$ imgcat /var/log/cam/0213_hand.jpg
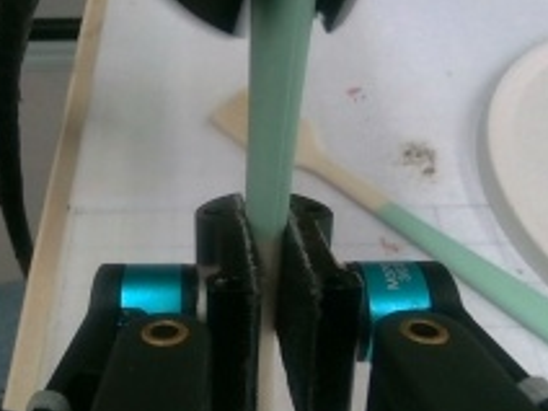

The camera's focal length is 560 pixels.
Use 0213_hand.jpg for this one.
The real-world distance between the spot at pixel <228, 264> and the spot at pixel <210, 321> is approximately 1.0 cm.
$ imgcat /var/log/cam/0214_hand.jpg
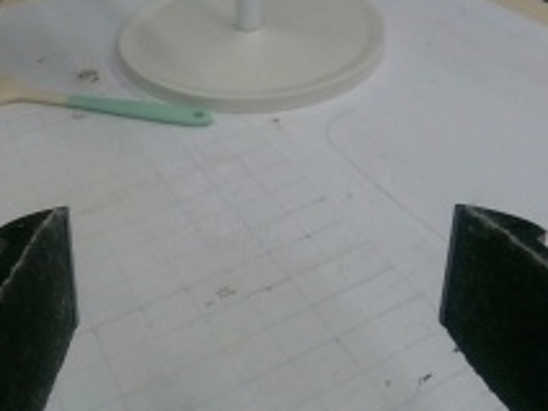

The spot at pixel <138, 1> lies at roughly 52.1 cm from the camera.
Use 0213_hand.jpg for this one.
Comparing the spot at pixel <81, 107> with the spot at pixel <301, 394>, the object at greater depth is the spot at pixel <81, 107>.
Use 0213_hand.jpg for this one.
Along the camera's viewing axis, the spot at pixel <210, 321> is 7.9 cm out.
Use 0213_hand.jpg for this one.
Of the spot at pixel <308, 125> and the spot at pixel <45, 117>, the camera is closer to the spot at pixel <308, 125>.
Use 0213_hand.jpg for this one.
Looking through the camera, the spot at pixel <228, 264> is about 8.4 cm away.
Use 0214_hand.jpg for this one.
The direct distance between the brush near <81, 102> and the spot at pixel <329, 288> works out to 23.0 cm.
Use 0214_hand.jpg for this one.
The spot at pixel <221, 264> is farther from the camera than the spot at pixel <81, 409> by 6.0 cm.
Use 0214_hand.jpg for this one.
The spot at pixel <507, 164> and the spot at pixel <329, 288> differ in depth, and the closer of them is the spot at pixel <329, 288>.
